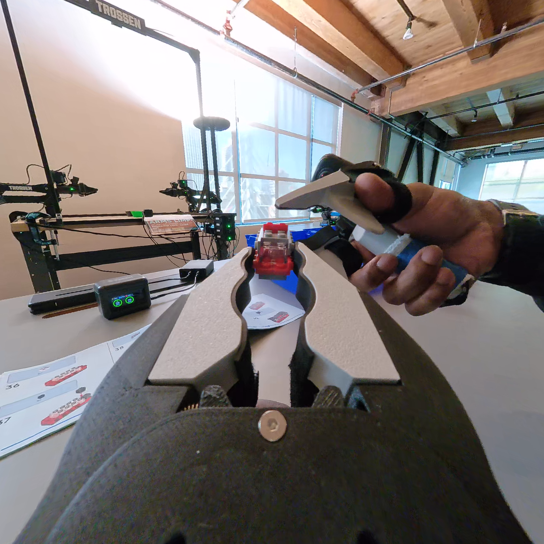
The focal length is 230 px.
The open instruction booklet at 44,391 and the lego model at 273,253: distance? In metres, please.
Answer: 0.288 m
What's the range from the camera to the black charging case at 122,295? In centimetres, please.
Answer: 38.9 cm
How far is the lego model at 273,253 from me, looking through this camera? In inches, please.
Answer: 5.1 in
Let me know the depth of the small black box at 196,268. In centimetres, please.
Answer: 59.4 cm
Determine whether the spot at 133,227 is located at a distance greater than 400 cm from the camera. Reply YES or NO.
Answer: NO
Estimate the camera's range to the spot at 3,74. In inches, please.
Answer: 64.8 in
